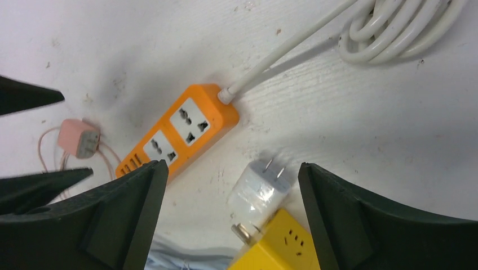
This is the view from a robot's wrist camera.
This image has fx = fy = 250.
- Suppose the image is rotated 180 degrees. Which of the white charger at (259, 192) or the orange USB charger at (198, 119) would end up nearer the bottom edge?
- the orange USB charger
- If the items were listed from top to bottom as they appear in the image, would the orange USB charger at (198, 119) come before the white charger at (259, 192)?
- yes
